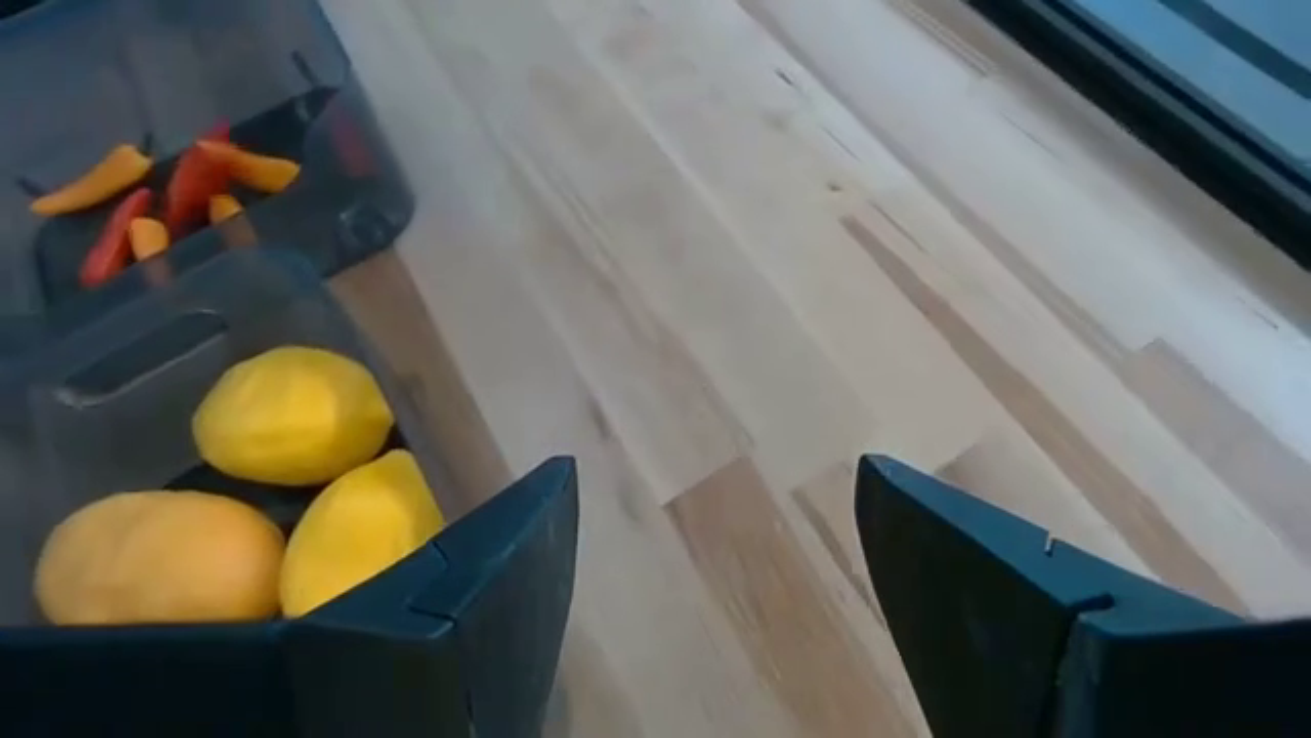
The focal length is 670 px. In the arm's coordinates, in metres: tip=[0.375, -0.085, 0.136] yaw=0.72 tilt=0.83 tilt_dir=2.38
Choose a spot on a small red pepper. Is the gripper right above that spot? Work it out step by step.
Small red pepper: pixel (107, 257)
Going straight down, the gripper lands at: (739, 603)
Offset right in the image ~ -0.289 m
Offset up in the image ~ 0.155 m
Image right, in the arm's axes = (cos(yaw), sin(yaw)) = (cos(0.72), sin(0.72)) = (0.752, 0.659)
Image up, in the arm's axes = (-sin(yaw), cos(yaw)) = (-0.659, 0.752)
Move = offset right * image right + offset up * image up = -0.289 * (0.752, 0.659) + 0.155 * (-0.659, 0.752) = (-0.319, -0.074) m
Target = tip + move = (0.375, -0.085) + (-0.319, -0.074) = (0.056, -0.159) m
Length of the move = sqrt((-0.319)**2 + (-0.074)**2) = 0.327 m
Lined up (within 0.02 m)? 0.327 >= 0.02, so no
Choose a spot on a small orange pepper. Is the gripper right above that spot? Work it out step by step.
Small orange pepper: pixel (148, 232)
Going straight down, the gripper lands at: (739, 603)
Offset right in the image ~ -0.272 m
Offset up in the image ~ 0.166 m
Image right, in the arm's axes = (cos(yaw), sin(yaw)) = (cos(0.72), sin(0.72)) = (0.752, 0.659)
Image up, in the arm's axes = (-sin(yaw), cos(yaw)) = (-0.659, 0.752)
Move = offset right * image right + offset up * image up = -0.272 * (0.752, 0.659) + 0.166 * (-0.659, 0.752) = (-0.314, -0.054) m
Target = tip + move = (0.375, -0.085) + (-0.314, -0.054) = (0.061, -0.139) m
Length of the move = sqrt((-0.314)**2 + (-0.054)**2) = 0.319 m
Lined up (within 0.02 m)? 0.319 >= 0.02, so no
